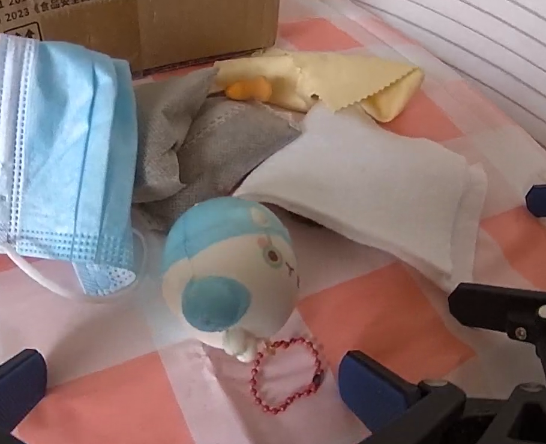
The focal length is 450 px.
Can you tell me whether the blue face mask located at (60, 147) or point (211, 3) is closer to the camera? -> the blue face mask located at (60, 147)
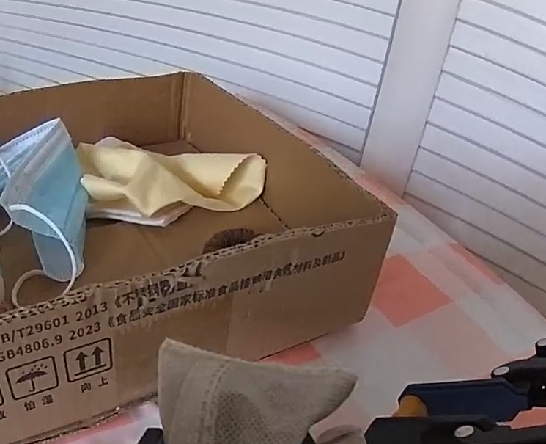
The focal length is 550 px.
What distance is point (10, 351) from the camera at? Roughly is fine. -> about 177 mm
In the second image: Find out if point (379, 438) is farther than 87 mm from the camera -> yes
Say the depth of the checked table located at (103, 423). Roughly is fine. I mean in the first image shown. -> about 126 mm
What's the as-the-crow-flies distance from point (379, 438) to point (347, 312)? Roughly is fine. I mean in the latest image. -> about 106 mm
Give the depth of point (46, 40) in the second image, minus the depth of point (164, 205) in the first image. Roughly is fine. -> 586 mm
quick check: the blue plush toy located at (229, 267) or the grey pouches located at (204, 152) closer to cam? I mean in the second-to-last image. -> the blue plush toy
